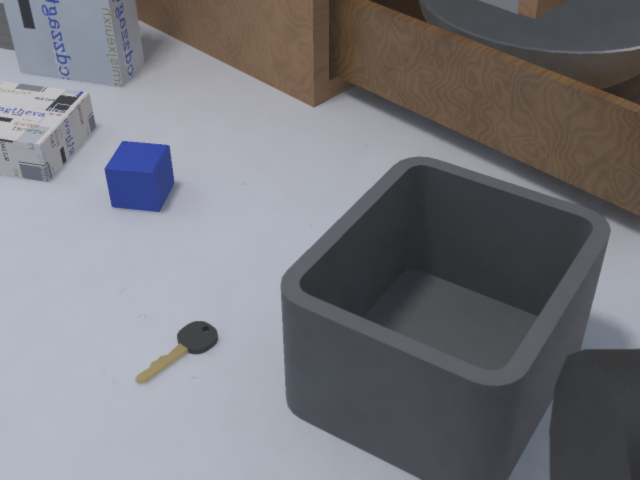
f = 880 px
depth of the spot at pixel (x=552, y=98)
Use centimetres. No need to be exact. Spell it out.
Fifty-one centimetres.
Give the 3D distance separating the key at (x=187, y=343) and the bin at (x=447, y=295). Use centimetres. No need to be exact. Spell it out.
Fourteen centimetres.
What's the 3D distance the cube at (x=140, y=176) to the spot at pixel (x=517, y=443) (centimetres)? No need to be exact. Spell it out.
Twenty-seven centimetres.
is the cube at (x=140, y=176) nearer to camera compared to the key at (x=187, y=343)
No.
